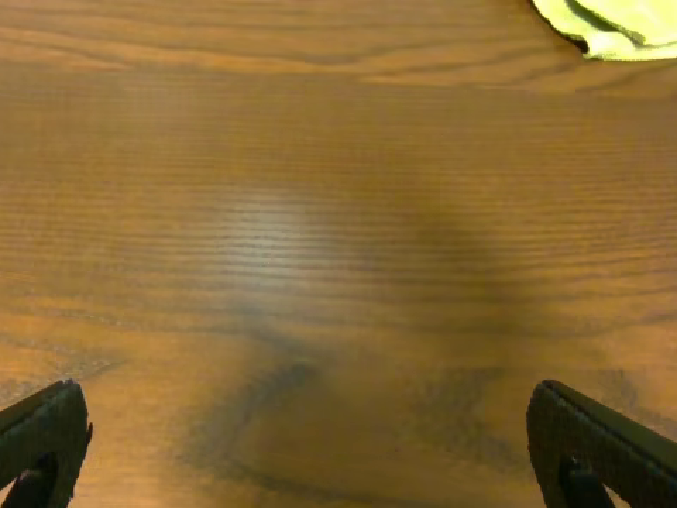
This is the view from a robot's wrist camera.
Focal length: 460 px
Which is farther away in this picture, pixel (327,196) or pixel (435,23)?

pixel (435,23)

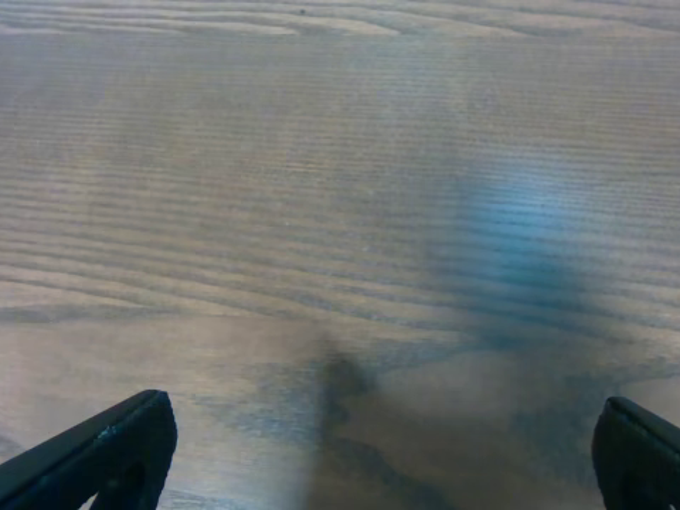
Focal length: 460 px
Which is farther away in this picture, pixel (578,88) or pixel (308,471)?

pixel (578,88)

